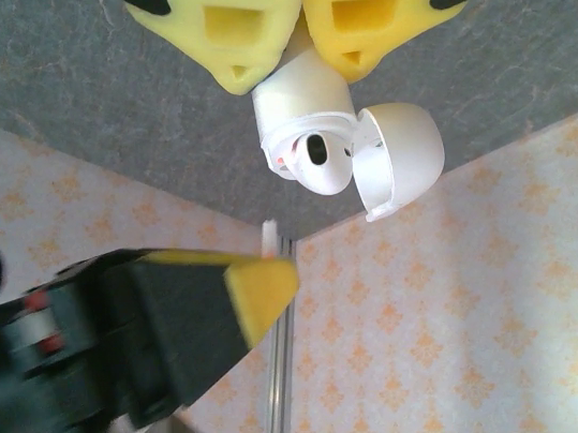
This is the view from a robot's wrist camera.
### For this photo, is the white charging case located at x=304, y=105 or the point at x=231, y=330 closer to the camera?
The white charging case located at x=304, y=105 sits closer.

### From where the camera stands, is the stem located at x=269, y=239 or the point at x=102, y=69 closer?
Looks like the stem located at x=269, y=239.

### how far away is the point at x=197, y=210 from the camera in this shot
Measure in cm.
Roughly 91.3 cm.

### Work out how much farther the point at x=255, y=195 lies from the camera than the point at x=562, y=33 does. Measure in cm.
The point at x=255, y=195 sits 35.6 cm further back.

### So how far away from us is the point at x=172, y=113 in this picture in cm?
I'd say 61.9 cm.

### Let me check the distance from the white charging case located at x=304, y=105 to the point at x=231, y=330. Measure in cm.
My estimate is 11.1 cm.

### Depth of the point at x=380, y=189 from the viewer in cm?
It's about 10.1 cm away.

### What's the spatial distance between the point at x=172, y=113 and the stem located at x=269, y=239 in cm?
47.9 cm or so.

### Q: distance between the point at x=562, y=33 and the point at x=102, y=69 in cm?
Around 55.5 cm, point to point.

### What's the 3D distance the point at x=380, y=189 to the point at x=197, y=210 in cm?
Straight line: 84.1 cm.

